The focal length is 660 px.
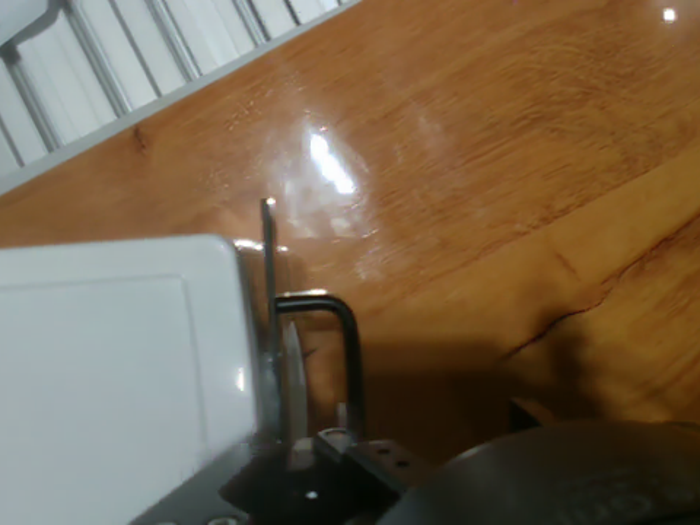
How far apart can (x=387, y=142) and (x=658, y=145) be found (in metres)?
0.157

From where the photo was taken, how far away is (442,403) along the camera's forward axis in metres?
0.392

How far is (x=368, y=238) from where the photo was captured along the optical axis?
0.389 m

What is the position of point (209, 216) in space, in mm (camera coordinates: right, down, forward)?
(-83, -27, 385)

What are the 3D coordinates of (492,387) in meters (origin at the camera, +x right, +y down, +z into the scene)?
(0.084, 0.073, 0.393)

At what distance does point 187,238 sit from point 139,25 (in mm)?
253

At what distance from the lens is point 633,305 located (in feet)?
1.295

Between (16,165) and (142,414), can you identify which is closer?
(142,414)

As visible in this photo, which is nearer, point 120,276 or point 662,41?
point 120,276

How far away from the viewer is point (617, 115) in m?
0.392

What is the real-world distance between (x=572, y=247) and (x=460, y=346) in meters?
0.087

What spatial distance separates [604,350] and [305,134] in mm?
216

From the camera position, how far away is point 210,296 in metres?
0.185

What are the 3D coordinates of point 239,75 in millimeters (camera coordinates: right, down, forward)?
(-65, -110, 385)

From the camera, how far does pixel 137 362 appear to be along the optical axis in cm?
18.4

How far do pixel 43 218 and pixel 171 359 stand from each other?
24.5cm

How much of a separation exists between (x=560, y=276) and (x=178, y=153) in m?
0.235

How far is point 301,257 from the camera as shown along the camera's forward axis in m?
0.387

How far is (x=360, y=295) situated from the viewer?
389mm

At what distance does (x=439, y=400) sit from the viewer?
39.2cm

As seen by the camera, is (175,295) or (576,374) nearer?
(175,295)
